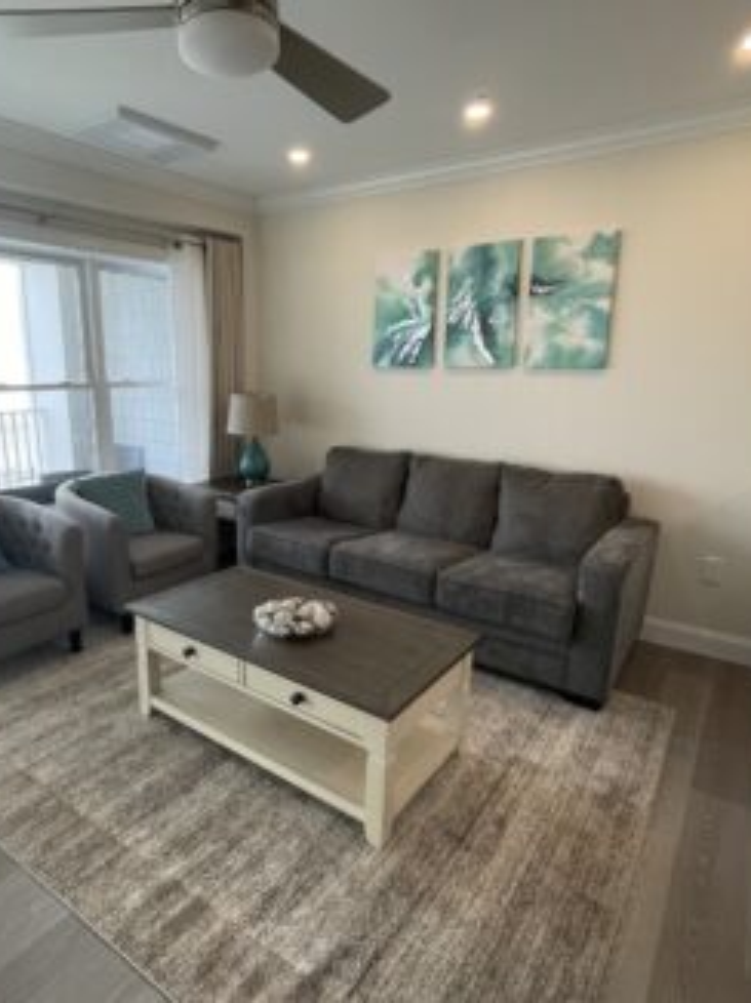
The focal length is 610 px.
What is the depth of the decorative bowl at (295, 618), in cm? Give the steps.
Opposite edges: (252, 619), (338, 615)
Actual size ≈ 31.2 cm
Size in the image = √((338 − 252)² + (619 − 615)²) = 86 px
Distance from the camera = focal length × actual size / size in the image = 610 × 31.2 / 86 = 221.3 cm
